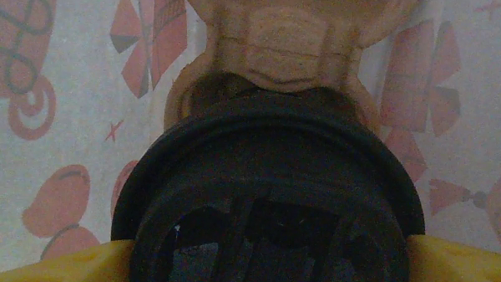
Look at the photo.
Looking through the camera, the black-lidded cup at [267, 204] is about three inches away.
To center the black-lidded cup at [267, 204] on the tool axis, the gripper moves zero inches left and one inch up.
